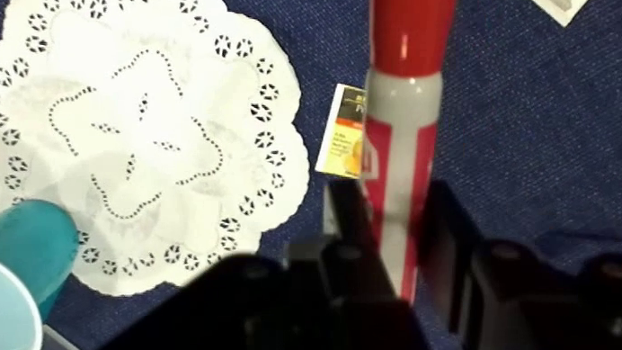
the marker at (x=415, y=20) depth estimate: 13.4 centimetres.
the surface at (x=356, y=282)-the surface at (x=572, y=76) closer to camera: The surface at (x=356, y=282).
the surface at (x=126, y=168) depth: 46.3 centimetres.
